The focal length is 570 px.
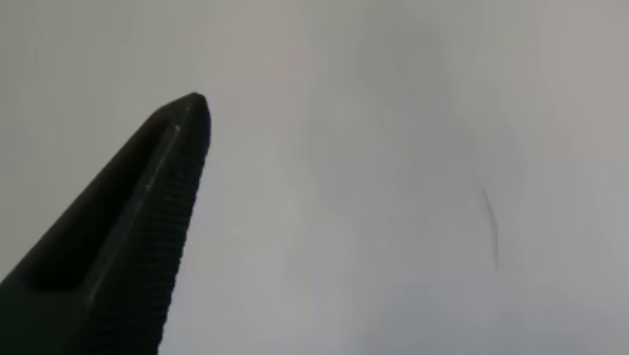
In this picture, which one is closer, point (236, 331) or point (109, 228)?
point (109, 228)

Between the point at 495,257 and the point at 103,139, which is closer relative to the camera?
the point at 495,257

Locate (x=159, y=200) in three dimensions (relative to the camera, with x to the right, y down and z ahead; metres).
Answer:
(-0.026, 0.004, 0.101)

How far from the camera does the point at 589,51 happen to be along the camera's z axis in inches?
16.02

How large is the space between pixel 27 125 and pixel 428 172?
282 mm

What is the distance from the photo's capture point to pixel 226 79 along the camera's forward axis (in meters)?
0.414

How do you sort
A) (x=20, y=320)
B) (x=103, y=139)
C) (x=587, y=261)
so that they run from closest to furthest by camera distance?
(x=20, y=320) < (x=587, y=261) < (x=103, y=139)

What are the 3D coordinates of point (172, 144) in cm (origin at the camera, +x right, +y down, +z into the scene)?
(-2.6, -0.6, 10.8)

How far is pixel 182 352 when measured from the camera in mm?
369

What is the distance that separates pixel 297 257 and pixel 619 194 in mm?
229

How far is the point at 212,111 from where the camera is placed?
16.10 inches

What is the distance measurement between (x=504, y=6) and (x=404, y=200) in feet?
0.574

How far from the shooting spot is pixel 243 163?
39.8 cm

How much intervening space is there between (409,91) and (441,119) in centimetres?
3.1

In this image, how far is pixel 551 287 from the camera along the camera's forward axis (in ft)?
1.202

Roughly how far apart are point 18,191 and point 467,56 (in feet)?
1.073

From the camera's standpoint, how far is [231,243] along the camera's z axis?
15.15 inches

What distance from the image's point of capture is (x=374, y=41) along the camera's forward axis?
1.367 feet

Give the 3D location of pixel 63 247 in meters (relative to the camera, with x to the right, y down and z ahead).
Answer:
(-0.037, 0.010, 0.090)

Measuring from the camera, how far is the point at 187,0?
432 mm

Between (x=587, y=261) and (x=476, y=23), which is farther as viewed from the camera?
(x=476, y=23)

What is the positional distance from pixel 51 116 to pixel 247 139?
0.453ft

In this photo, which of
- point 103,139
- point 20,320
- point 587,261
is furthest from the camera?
point 103,139
